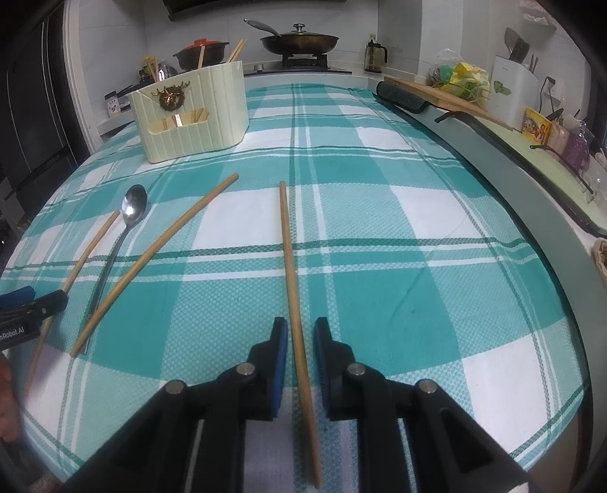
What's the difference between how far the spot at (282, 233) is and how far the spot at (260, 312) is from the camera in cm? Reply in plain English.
Compared with the spot at (260, 312), the spot at (282, 233) is farther from the lens by 4.1 cm.
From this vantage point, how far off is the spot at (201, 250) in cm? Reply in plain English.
The photo places the spot at (201, 250) at a depth of 16.7 cm.
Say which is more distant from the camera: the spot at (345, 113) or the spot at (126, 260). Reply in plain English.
Comparing the spot at (126, 260) and the spot at (345, 113), the more distant object is the spot at (345, 113).
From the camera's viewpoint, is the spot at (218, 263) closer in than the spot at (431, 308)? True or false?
false
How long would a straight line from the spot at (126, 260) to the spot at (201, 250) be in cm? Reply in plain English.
The spot at (126, 260) and the spot at (201, 250) are 7.8 cm apart.
